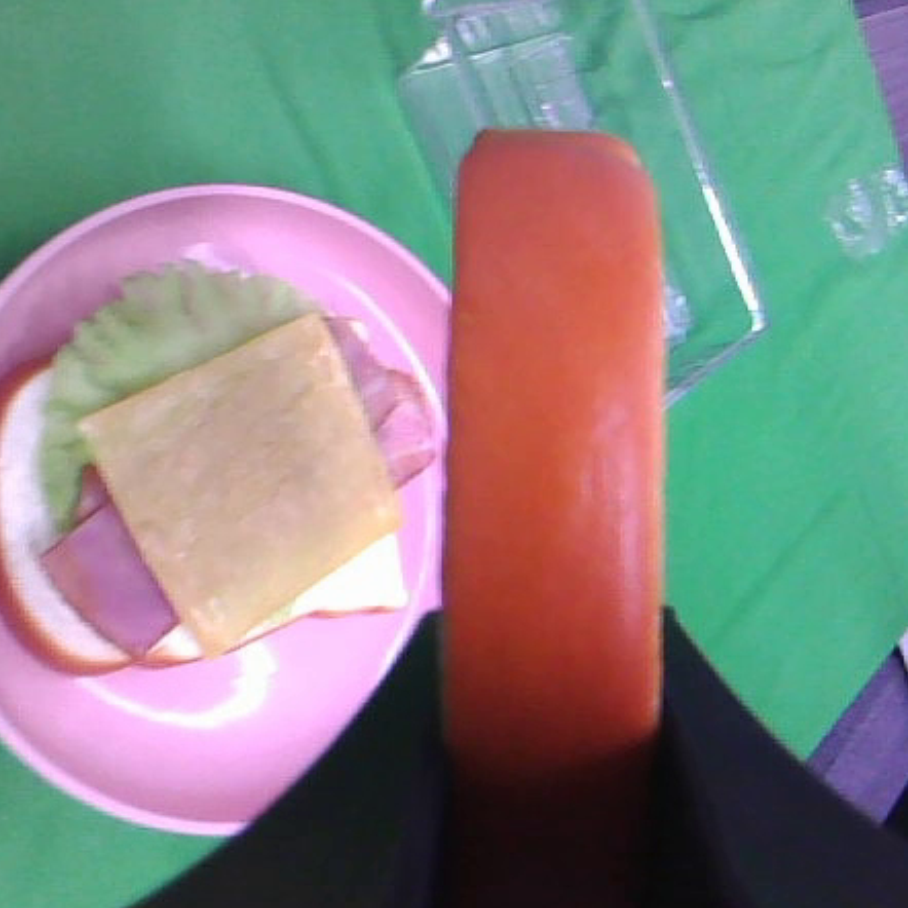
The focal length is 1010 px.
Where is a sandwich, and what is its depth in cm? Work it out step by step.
Location: (187, 477)
Opposite edges: (151, 274), (247, 642)
Size in the image = √((247 − 151)² + (642 − 274)²) = 380 px
Actual size ≈ 12.1 cm
Depth = focal length × actual size / size in the image = 1010 × 12.1 / 380 = 32.2 cm
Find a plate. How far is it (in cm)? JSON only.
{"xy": [187, 746], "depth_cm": 32.1}
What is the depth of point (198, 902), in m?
0.064
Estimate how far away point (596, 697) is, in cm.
8.6
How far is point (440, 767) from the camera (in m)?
0.087
